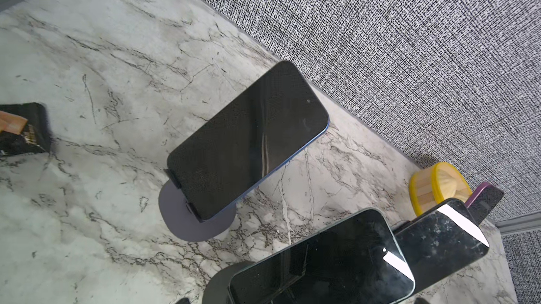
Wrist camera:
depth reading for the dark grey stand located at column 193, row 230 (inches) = 10
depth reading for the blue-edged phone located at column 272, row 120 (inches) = 7
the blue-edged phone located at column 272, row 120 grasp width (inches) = 3
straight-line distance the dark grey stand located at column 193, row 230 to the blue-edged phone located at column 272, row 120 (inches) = 6
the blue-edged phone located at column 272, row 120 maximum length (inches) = 6
